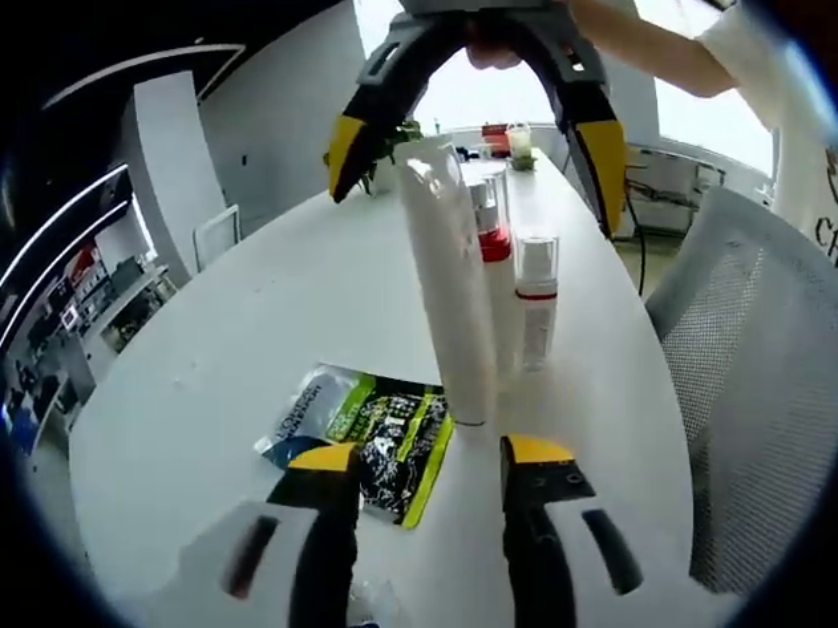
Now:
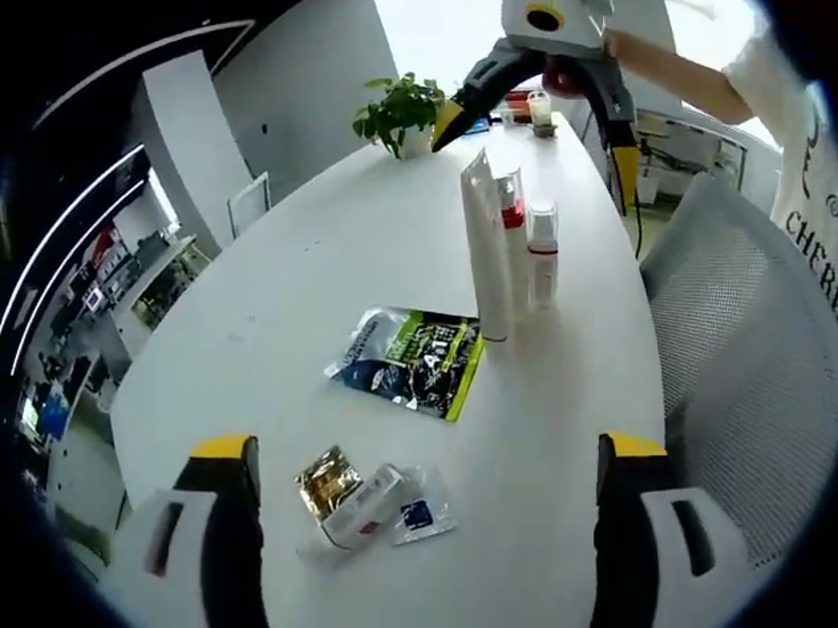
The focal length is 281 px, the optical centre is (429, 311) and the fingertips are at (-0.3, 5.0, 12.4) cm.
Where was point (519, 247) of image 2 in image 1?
[504, 291]
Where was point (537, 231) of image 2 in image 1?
[528, 267]
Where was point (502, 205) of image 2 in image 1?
[479, 226]
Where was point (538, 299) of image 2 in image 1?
[527, 360]
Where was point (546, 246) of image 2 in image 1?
[542, 288]
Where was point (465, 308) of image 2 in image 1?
[429, 375]
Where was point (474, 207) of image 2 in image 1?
[432, 222]
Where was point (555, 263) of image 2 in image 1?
[553, 312]
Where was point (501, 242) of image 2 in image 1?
[478, 283]
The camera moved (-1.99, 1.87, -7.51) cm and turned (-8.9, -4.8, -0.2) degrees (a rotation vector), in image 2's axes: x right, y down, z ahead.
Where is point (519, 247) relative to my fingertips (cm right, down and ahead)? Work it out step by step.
In image 1: (504, 291)
Lens distortion: too large to triangulate
Estimated depth ~ 22.7 cm
Right of the camera ~ 7.7 cm
Down from the camera ~ -5.4 cm
From the fingertips = (right, down, depth) - fingertips = (7.7, -5.4, 22.7) - (-0.3, 5.0, 12.4) = (8.0, -10.4, 10.3) cm
Would closing now pinch that exact spot? no
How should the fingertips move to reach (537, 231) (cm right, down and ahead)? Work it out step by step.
In image 1: (528, 267)
Lens distortion: too large to triangulate
Estimated depth ~ 22.9 cm
Right of the camera ~ 9.5 cm
Down from the camera ~ -7.0 cm
From the fingertips = (right, down, depth) - fingertips = (9.5, -7.0, 22.9) - (-0.3, 5.0, 12.4) = (9.8, -12.0, 10.5) cm
Would closing now pinch that exact spot? no
